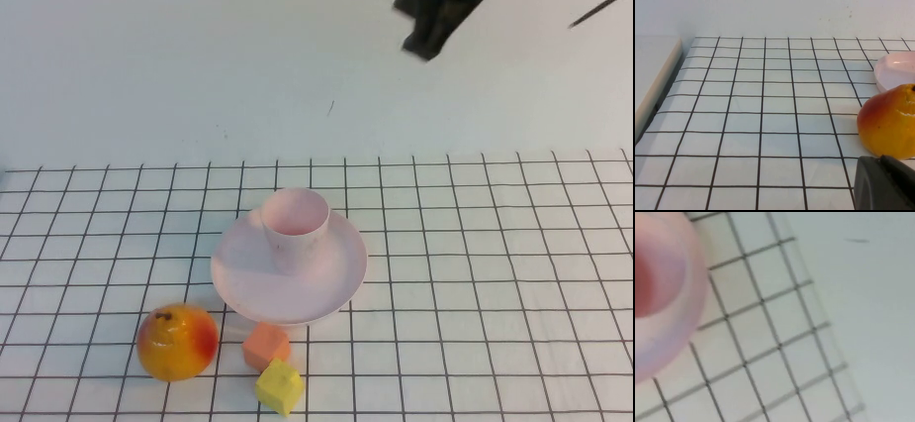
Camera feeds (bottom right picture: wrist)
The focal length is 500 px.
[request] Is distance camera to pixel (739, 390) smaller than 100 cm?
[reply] Yes
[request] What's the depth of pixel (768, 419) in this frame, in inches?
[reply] Around 19.8 in
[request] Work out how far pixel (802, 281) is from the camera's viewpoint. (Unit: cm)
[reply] Around 53.2 cm
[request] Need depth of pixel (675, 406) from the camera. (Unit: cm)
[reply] Around 46.3 cm
